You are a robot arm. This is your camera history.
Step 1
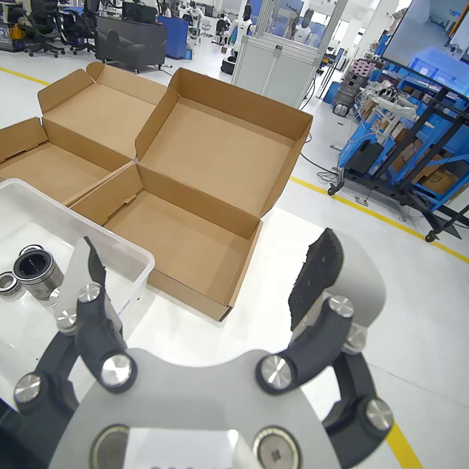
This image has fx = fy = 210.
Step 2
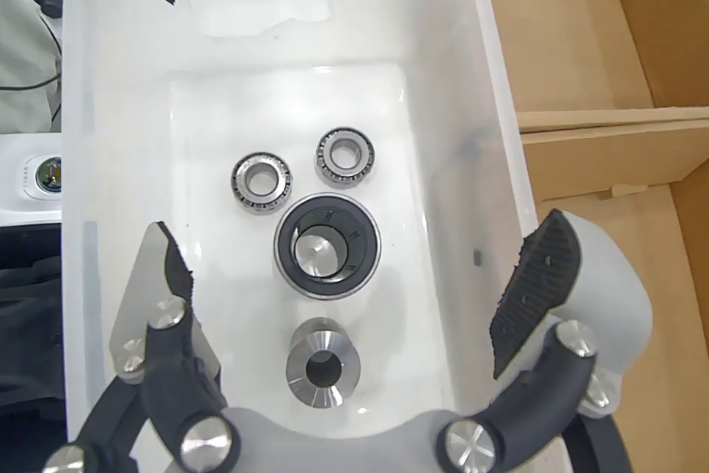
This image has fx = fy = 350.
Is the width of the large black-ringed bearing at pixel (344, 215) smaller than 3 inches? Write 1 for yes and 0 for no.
1
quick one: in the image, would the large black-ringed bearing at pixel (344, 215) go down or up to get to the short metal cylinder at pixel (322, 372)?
down
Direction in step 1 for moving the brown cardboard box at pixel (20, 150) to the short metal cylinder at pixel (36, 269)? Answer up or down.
down
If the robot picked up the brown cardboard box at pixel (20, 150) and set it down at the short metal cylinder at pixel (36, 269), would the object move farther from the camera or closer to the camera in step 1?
closer
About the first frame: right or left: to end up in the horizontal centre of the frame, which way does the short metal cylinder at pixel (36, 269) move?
right
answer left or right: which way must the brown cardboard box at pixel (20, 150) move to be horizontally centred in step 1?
right
